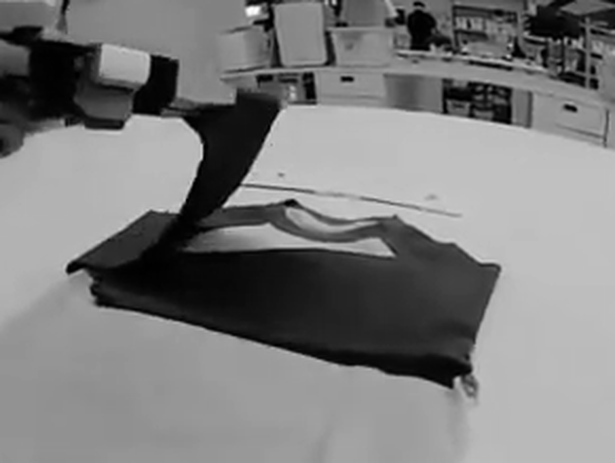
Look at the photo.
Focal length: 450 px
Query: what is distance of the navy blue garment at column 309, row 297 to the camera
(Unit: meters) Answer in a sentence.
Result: The range from the camera to the navy blue garment at column 309, row 297 is 0.32 m.
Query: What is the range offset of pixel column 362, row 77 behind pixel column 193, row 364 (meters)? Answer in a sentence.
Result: Relative to the camera, pixel column 362, row 77 is deeper than pixel column 193, row 364 by 2.03 m.
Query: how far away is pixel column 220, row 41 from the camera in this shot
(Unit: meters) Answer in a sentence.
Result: The distance from the camera to pixel column 220, row 41 is 2.56 m.
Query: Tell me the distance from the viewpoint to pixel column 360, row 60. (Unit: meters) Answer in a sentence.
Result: The camera is separated from pixel column 360, row 60 by 2.33 m.
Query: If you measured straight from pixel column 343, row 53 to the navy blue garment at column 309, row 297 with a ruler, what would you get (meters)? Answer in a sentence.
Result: The straight-line distance between pixel column 343, row 53 and the navy blue garment at column 309, row 297 is 2.30 m.
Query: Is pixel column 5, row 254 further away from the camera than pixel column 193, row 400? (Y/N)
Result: Y.
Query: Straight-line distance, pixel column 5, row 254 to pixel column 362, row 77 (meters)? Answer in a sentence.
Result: Pixel column 362, row 77 lies at a distance from pixel column 5, row 254 of about 2.12 m.
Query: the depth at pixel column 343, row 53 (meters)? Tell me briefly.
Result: Pixel column 343, row 53 is at a depth of 2.35 m.
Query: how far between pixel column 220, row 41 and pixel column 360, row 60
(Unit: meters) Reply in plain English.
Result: Straight-line distance, pixel column 220, row 41 to pixel column 360, row 60: 0.85 m.
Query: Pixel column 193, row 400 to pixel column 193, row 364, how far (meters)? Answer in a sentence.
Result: The Euclidean distance from pixel column 193, row 400 to pixel column 193, row 364 measures 0.03 m.
